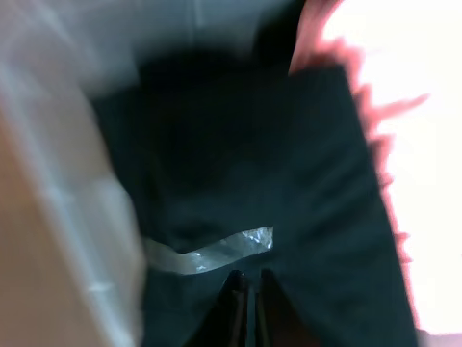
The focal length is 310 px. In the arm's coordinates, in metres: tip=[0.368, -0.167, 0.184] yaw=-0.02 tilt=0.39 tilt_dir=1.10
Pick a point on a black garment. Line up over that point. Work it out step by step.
Black garment: pixel (239, 152)
Spot straight below the gripper: (216, 217)
Offset right in the picture ≈ 0.011 m
Offset up in the picture ≈ 0.037 m
Picture right, in the arm's axes = (cos(yaw), sin(yaw)) = (cos(-0.02), sin(-0.02)) = (1.000, -0.020)
Picture up, in the arm's axes = (-sin(yaw), cos(yaw)) = (0.020, 1.000)
Move = offset right × picture right + offset up × picture up = 0.011 × (1.000, -0.020) + 0.037 × (0.020, 1.000) = (0.012, 0.037) m
New position = tip + move = (0.368, -0.167) + (0.012, 0.037) = (0.380, -0.130) m
Distance to move = √(0.012² + 0.037²) = 0.039 m
Already lined up (within 0.02 m)? 0.039 ≥ 0.02, so no
